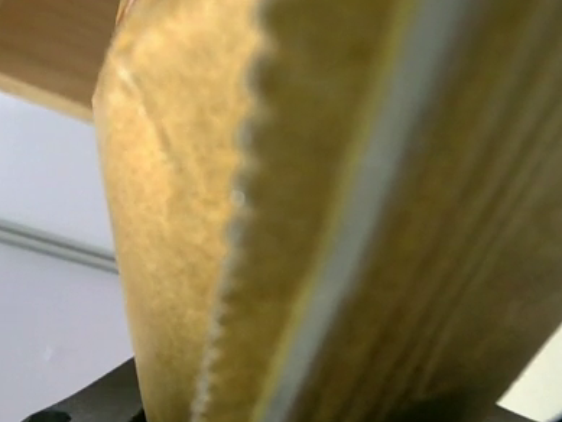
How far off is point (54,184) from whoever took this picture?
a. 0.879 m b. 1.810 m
a
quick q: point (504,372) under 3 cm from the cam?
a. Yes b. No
b
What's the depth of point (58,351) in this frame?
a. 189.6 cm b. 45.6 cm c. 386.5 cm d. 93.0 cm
d
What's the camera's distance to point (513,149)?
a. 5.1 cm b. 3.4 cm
a
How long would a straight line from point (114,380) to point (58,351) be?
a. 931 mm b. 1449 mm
a
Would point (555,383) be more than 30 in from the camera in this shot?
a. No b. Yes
a
